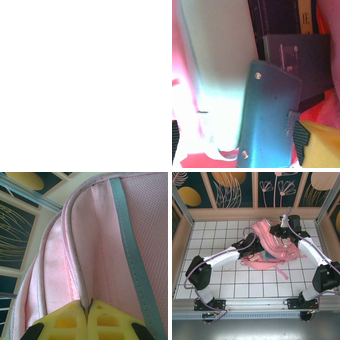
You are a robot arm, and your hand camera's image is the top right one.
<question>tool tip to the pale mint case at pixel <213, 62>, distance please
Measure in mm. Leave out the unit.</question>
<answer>76</answer>
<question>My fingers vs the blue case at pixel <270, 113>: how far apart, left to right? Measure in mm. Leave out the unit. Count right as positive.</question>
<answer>34</answer>
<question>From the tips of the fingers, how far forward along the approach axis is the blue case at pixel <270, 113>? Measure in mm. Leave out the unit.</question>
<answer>57</answer>
